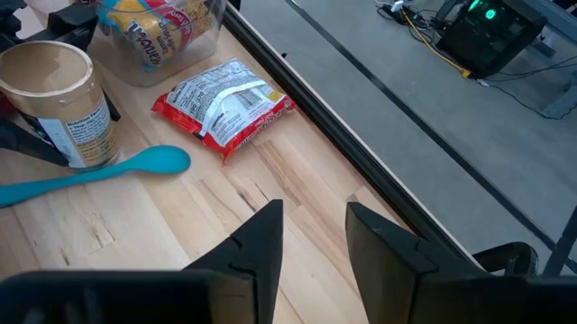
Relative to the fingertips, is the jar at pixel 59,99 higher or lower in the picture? Higher.
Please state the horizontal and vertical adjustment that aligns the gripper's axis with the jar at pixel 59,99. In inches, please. Left 6.8in / up 1.0in.
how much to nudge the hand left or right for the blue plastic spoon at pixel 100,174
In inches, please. Left 7.7in.
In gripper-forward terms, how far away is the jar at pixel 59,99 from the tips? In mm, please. 113mm.
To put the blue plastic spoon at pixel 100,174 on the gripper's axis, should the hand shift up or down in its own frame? Down.
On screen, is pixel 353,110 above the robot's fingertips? Yes.
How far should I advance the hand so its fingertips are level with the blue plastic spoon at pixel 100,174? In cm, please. 17.0cm.
